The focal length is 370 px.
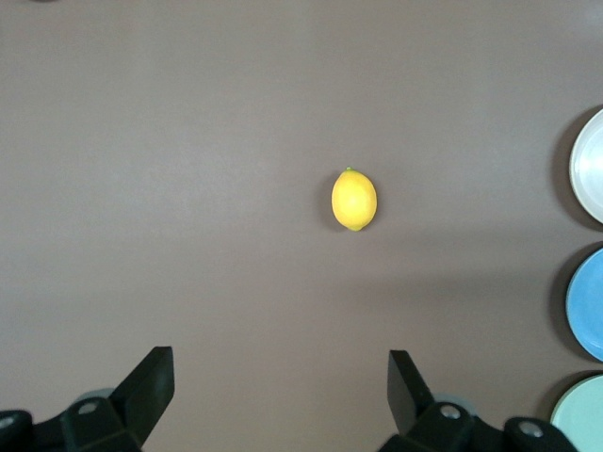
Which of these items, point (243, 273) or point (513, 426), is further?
point (243, 273)

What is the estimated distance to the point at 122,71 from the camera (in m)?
0.558

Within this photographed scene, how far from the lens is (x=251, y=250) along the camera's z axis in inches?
22.41

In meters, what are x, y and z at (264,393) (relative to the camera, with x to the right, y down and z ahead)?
(-0.064, 0.261, 0.581)

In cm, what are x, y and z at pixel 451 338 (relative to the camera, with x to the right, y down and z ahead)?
(23.1, 17.0, 57.0)

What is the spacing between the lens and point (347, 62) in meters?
0.550

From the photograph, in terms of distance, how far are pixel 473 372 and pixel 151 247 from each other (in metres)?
0.545

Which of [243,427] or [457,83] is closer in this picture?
[457,83]

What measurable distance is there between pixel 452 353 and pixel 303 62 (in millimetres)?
506

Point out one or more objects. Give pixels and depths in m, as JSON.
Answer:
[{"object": "lemon", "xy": [354, 199], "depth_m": 0.521}]

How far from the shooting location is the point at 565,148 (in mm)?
550

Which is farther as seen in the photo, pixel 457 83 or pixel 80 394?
pixel 80 394

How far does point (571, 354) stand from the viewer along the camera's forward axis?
0.567 meters

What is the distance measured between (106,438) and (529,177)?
0.622 metres

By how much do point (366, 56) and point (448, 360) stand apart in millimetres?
487

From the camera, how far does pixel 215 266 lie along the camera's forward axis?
0.572 m

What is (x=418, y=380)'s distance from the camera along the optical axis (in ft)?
0.404

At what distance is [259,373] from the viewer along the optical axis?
580mm
